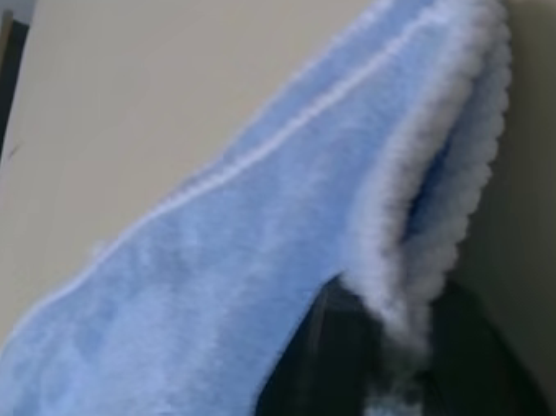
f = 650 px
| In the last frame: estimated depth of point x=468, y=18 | 132 millimeters. |
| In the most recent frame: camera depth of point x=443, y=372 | 92 millimeters. |
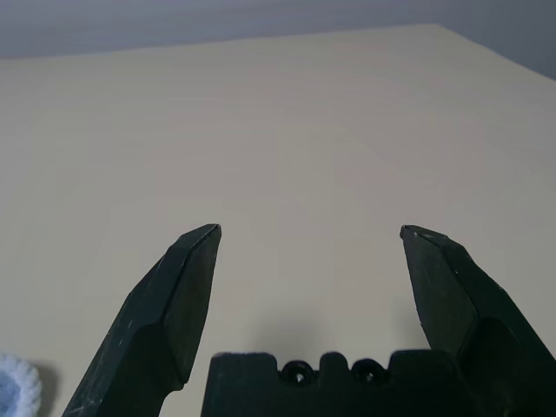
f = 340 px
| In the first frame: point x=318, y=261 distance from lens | 164 millimeters. |
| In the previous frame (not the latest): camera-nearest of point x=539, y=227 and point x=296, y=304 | Point x=539, y=227. |
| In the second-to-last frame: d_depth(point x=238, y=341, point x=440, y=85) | 52 millimeters. |
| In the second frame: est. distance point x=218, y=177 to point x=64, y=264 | 138 millimeters. |
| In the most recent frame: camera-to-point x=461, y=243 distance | 225 millimeters. |
